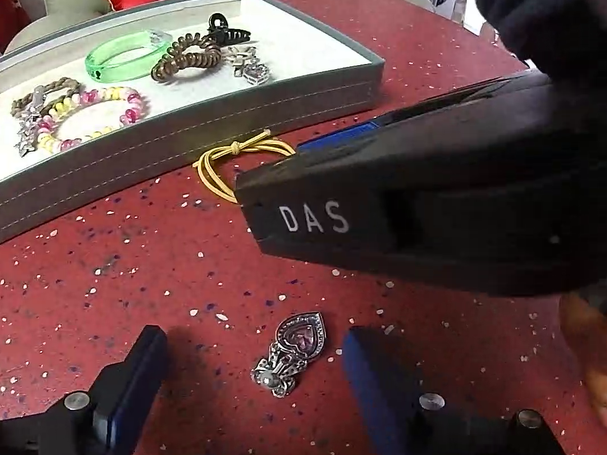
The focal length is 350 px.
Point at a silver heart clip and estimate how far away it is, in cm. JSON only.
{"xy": [292, 354], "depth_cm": 11.9}
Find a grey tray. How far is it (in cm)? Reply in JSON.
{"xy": [136, 169], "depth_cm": 16.5}
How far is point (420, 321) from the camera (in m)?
0.130
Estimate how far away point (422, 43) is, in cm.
30.0
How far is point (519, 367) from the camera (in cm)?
11.4
